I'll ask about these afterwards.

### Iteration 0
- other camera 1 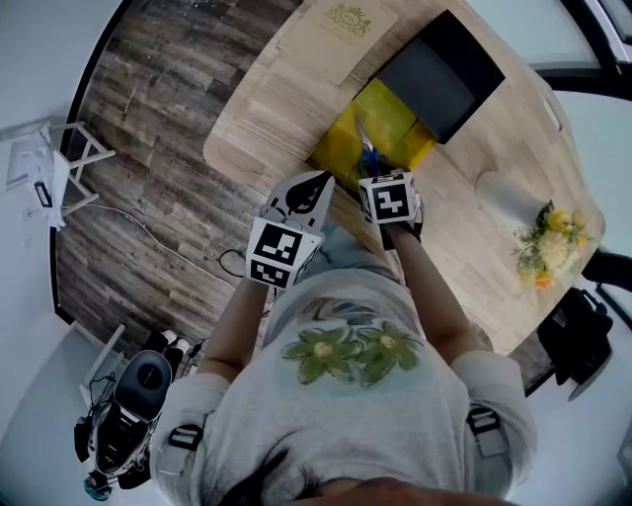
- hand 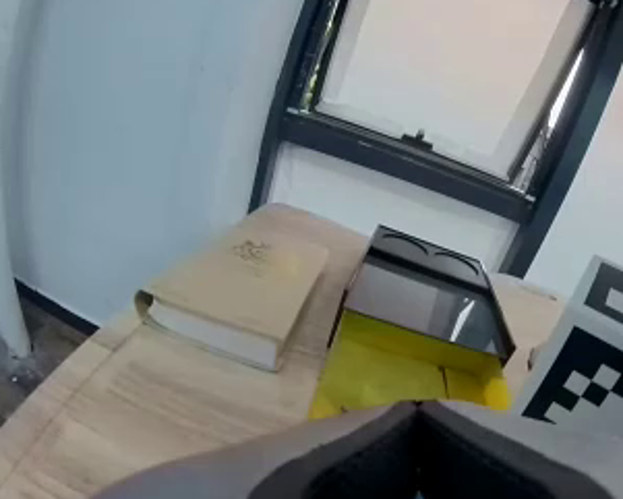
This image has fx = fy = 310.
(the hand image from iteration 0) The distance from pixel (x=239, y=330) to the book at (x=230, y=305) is 31 millimeters.
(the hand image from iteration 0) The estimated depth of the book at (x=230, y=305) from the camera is 322 millimeters.

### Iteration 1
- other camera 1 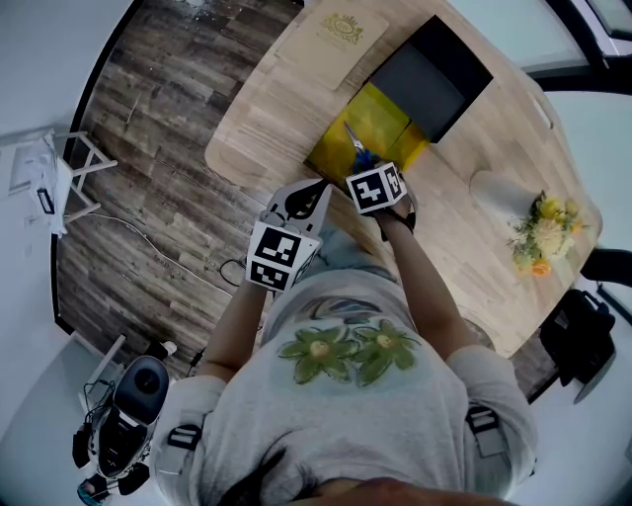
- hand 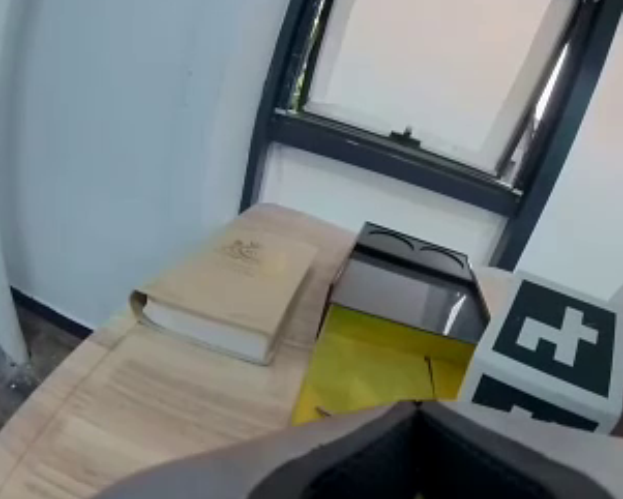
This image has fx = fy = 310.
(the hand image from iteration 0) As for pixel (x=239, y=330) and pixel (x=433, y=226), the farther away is pixel (x=433, y=226).
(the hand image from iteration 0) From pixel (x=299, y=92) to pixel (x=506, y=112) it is 733 millimeters.
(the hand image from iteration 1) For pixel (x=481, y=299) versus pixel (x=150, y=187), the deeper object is pixel (x=150, y=187).
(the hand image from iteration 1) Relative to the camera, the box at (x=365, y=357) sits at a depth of 355 millimeters.
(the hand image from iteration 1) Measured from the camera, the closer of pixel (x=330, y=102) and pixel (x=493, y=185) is pixel (x=493, y=185).
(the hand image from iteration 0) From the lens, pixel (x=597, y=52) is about 614 millimeters away.
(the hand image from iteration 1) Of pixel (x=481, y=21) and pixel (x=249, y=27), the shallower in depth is pixel (x=249, y=27).
